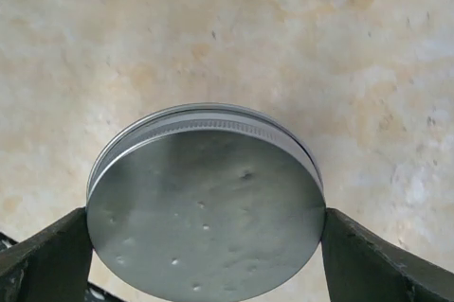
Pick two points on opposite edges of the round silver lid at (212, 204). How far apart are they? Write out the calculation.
Physical size ≈ 7.6 cm
Opposite edges: (87, 204), (324, 204)
Size in the image = 324 - 87 = 237 px
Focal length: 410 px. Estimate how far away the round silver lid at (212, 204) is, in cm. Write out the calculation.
Distance from the camera = focal length × physical size / size in the image = 410 × 7.6 / 237 = 13.1 cm
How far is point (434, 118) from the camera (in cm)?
25.5
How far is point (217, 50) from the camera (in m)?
0.287
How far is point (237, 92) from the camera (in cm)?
28.7
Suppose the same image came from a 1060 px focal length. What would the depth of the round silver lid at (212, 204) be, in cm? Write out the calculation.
Distance from the camera = focal length × physical size / size in the image = 1060 × 7.6 / 237 = 34.0 cm
